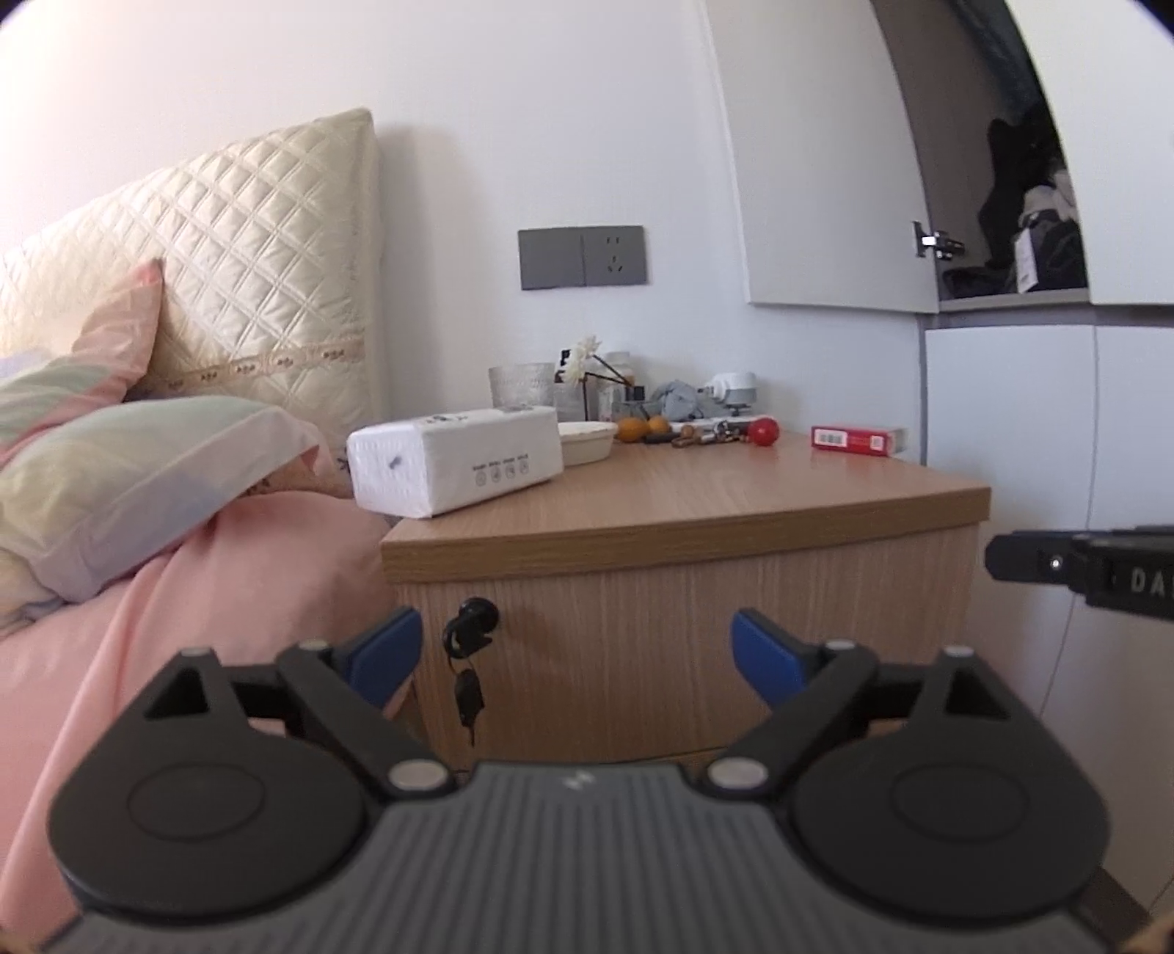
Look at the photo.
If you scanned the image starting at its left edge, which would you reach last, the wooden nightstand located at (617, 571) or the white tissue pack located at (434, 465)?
the wooden nightstand
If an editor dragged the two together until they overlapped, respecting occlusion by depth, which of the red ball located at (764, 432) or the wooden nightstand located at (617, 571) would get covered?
the red ball
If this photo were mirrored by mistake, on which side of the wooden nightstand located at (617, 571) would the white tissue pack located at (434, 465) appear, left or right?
right
